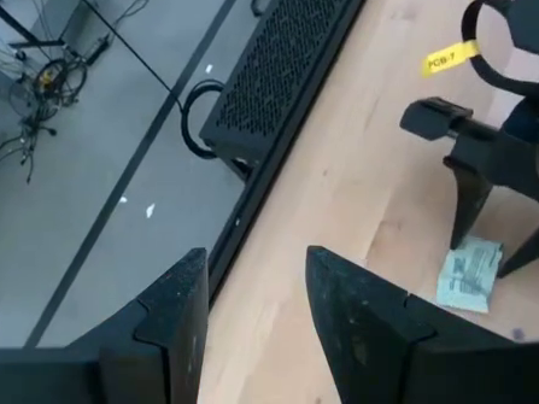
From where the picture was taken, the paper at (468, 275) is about 0.294 m away.
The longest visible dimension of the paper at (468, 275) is 0.057 m.
